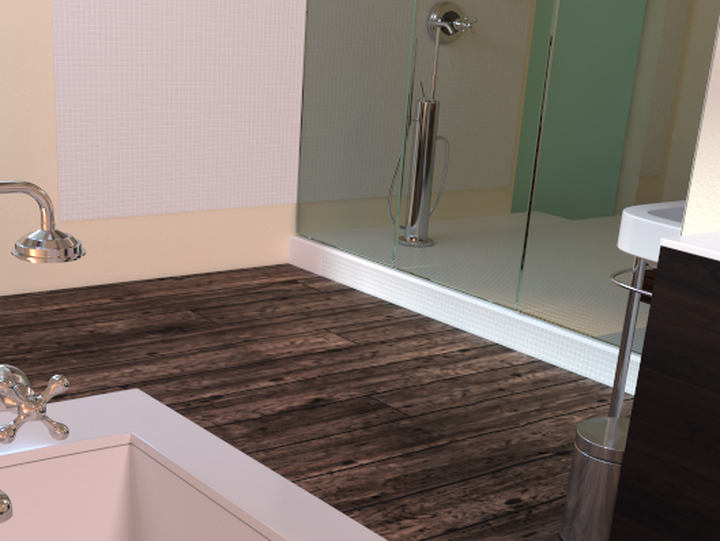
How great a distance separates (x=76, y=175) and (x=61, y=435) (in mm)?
3482

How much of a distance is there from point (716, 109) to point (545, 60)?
1.79 m

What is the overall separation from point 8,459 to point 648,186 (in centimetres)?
267

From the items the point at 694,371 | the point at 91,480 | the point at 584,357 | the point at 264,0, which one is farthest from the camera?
the point at 264,0

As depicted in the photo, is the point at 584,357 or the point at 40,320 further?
the point at 40,320

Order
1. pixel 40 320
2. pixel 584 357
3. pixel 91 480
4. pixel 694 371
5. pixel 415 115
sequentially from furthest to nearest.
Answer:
pixel 415 115 > pixel 40 320 > pixel 584 357 > pixel 694 371 > pixel 91 480

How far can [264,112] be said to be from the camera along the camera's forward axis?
16.4 ft

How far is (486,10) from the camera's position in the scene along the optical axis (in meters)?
4.19

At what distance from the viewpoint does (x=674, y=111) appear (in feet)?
11.8

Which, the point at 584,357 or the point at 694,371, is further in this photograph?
the point at 584,357

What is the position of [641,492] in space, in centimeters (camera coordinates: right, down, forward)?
(47, 37, 199)

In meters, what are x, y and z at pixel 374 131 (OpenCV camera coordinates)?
(0.06, -0.53, 4.72)

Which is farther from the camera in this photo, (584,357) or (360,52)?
(360,52)

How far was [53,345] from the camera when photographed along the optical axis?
3.95m

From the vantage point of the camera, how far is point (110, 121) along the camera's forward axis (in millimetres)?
4587

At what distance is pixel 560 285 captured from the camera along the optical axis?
13.2 ft

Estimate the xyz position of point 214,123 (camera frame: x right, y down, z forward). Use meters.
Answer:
(-0.57, -0.57, 4.86)

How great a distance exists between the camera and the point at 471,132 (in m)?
4.30

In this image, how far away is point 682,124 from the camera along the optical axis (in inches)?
141

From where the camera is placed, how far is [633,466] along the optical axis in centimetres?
200

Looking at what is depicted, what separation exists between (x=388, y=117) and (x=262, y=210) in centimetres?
76

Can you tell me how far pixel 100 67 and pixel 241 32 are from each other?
0.61m

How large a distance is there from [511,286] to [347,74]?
116 cm
